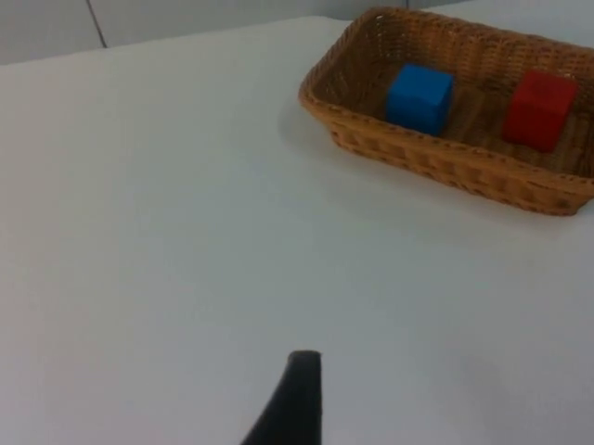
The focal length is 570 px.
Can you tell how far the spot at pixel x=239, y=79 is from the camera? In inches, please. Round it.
Approximately 26 in
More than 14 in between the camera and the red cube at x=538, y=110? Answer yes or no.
Yes
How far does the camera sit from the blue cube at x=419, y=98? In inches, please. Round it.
Approximately 21 in
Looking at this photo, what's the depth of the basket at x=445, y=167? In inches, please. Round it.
Approximately 20 in
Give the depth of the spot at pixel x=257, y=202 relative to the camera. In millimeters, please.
Approximately 536 mm
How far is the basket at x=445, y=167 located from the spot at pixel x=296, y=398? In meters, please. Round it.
Approximately 0.45 m
